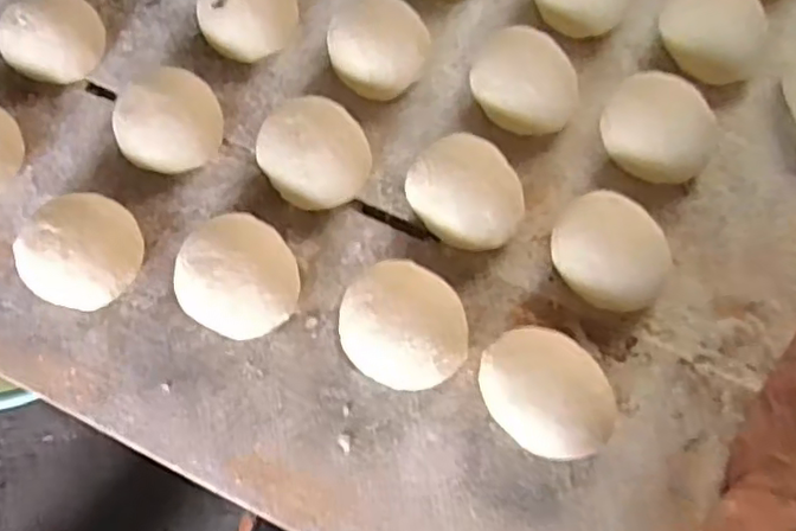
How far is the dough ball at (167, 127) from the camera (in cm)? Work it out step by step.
Endpoints: (111, 120), (223, 120)
Actual size ≈ 6.7 cm
Size in the image = 223 − 111 = 112 px
Focal length ≈ 710 px
Distance from the camera = focal length × actual size / size in the image = 710 × 6.7 / 112 = 42.5 cm
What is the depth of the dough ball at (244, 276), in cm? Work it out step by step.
Endpoints: (236, 212), (237, 341)
Actual size ≈ 7.0 cm
Size in the image = √((237 − 236)² + (341 − 212)²) = 129 px
Distance from the camera = focal length × actual size / size in the image = 710 × 7.0 / 129 = 38.5 cm
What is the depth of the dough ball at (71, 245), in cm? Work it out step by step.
Endpoints: (12, 252), (145, 252)
Actual size ≈ 7.3 cm
Size in the image = 145 − 12 = 133 px
Distance from the camera = focal length × actual size / size in the image = 710 × 7.3 / 133 = 39.0 cm
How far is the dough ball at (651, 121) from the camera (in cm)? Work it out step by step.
Endpoints: (599, 127), (717, 127)
Actual size ≈ 6.9 cm
Size in the image = 717 − 599 = 118 px
Distance from the camera = focal length × actual size / size in the image = 710 × 6.9 / 118 = 41.5 cm
